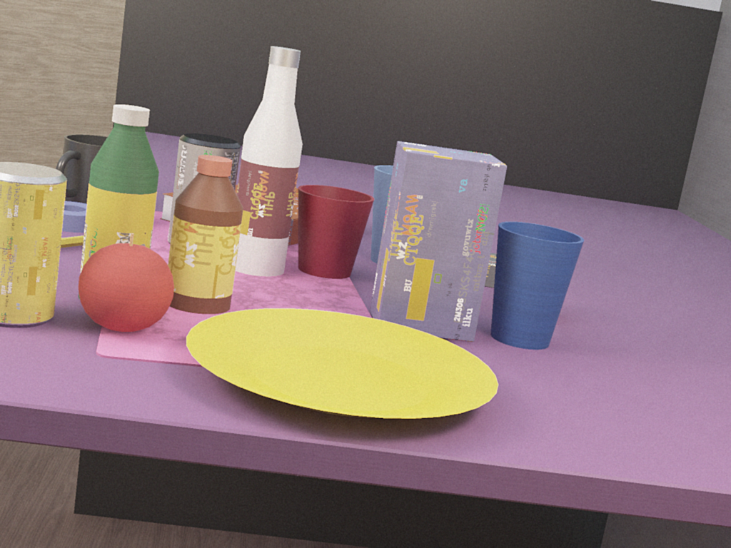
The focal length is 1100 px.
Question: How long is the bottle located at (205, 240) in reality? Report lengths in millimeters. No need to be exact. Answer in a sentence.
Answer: I'd say 139 millimetres.

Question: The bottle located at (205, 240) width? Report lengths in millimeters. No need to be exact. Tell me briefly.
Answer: Close to 59 millimetres.

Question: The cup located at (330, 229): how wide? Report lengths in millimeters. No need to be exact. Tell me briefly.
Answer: Something like 68 millimetres.

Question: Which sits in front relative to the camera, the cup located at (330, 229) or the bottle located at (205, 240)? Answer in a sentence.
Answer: The nearer one is the bottle.

